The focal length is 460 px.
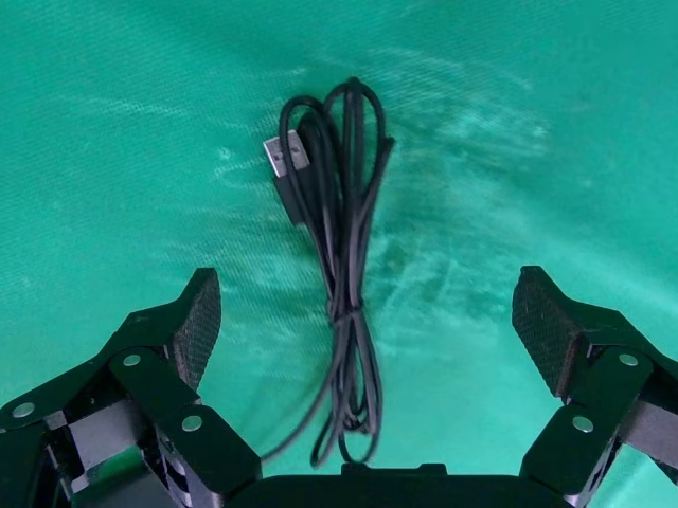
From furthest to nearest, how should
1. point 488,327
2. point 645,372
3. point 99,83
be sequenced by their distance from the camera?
point 488,327 → point 99,83 → point 645,372

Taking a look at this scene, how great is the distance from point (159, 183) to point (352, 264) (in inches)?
2.51

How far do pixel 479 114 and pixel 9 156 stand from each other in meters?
0.140

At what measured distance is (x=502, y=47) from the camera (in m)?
0.138

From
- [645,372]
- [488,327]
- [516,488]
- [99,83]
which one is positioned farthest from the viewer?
[488,327]

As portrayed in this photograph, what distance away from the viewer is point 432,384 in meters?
0.176

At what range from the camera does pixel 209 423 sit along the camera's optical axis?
8.1 centimetres

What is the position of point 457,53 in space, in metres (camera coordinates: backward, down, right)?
(-0.137, -0.059, 0.035)

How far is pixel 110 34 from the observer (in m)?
0.124

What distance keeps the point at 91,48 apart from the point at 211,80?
0.032 m

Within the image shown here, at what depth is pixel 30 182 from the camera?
0.442 ft

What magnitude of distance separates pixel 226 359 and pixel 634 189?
15.4 cm

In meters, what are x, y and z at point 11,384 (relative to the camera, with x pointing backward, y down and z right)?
(-0.156, 0.045, -0.112)

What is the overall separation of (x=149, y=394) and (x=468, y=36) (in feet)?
0.416

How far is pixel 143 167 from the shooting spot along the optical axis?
13.7 centimetres

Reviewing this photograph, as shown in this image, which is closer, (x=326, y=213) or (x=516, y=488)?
(x=516, y=488)

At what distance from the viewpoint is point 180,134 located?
13.5 cm

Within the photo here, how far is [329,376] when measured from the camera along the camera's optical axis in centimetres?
16.3

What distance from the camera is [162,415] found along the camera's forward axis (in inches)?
3.28

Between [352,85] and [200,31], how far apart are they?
4.4cm

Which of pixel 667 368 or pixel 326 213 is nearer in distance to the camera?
pixel 667 368

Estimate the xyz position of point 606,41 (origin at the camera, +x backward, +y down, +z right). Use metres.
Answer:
(-0.141, -0.065, 0.082)

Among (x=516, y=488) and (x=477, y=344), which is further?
(x=477, y=344)
